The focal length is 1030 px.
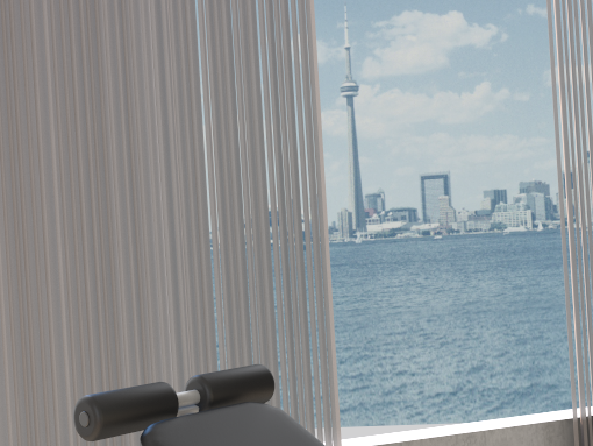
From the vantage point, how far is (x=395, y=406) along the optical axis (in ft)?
108

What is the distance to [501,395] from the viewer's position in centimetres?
3212

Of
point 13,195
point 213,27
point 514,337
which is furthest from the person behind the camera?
point 514,337

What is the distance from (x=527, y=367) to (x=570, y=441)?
2893cm

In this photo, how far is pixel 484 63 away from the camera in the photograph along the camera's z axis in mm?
32353

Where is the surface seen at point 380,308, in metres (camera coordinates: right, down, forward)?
(2.72, 2.74, 33.15)

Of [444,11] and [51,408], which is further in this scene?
[444,11]

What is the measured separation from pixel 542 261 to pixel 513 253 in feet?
3.10

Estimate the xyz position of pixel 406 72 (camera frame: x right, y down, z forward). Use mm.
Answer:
(3529, -4818, 32995)

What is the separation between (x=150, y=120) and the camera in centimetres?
345

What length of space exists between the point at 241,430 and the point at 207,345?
1.54m

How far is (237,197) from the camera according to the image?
352cm

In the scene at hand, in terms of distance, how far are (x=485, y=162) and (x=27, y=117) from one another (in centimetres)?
2978

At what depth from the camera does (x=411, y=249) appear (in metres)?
32.9

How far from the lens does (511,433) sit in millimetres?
3826

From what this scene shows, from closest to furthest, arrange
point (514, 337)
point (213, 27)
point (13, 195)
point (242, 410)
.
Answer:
point (242, 410)
point (13, 195)
point (213, 27)
point (514, 337)

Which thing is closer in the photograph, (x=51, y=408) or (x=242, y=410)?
(x=242, y=410)

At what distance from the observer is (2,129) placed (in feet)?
10.9

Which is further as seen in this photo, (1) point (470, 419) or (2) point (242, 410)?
(1) point (470, 419)

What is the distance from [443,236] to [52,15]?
97.7 feet

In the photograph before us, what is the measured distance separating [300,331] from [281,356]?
4.2 inches

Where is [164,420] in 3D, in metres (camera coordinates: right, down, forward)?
(-0.24, 0.36, 1.90)

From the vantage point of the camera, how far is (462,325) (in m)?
32.4
